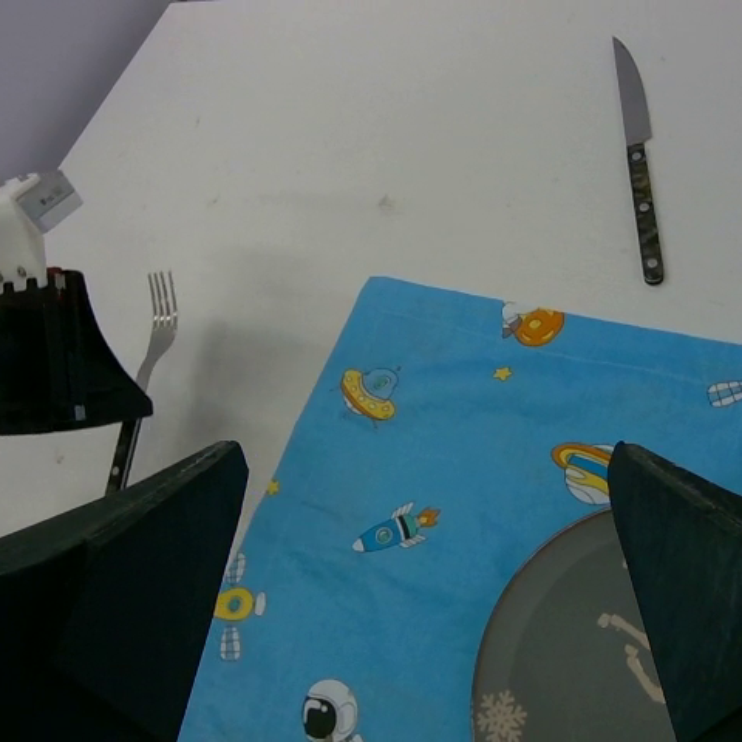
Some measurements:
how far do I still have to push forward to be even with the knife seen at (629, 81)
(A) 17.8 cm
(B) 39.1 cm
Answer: B
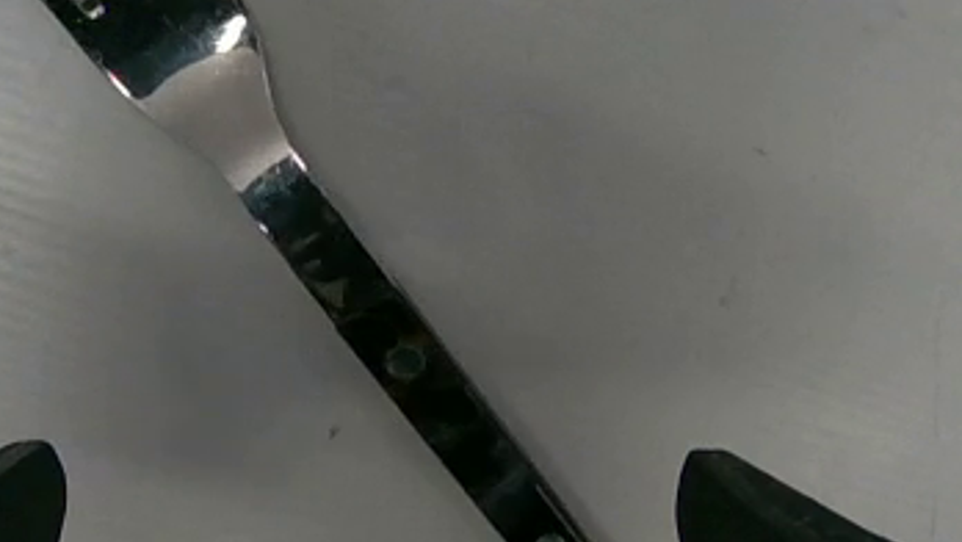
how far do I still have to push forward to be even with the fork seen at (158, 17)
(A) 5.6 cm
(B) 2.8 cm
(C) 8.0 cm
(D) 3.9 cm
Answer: A
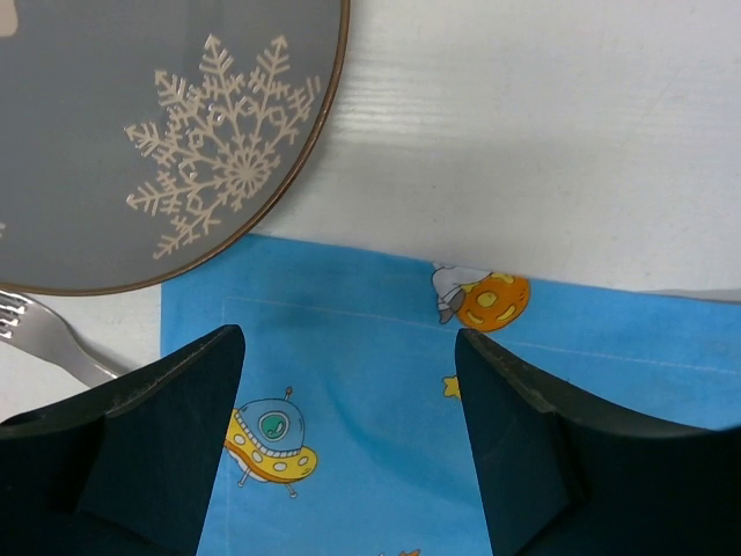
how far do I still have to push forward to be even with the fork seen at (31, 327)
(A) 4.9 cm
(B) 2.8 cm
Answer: B
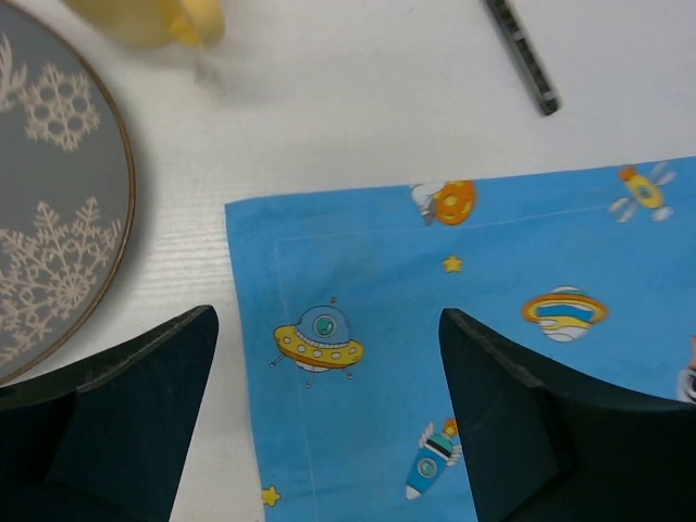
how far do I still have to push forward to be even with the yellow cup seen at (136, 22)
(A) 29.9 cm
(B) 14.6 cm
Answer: B
